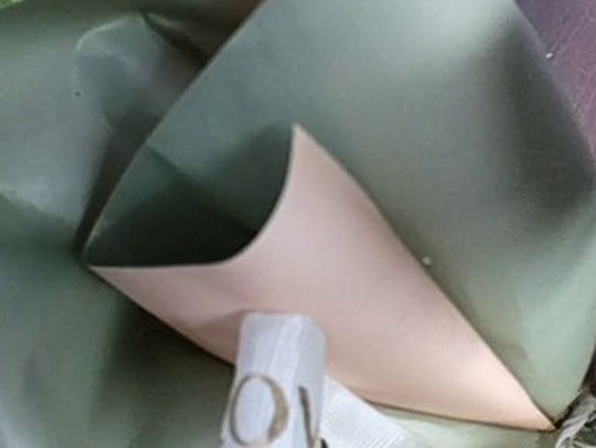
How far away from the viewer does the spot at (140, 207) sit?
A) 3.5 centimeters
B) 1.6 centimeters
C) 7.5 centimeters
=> C) 7.5 centimeters
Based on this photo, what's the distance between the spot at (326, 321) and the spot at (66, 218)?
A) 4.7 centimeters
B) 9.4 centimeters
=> A) 4.7 centimeters
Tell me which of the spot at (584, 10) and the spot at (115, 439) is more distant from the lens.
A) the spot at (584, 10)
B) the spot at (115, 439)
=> A) the spot at (584, 10)
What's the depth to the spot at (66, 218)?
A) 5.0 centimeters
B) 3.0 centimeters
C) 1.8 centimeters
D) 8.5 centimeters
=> D) 8.5 centimeters
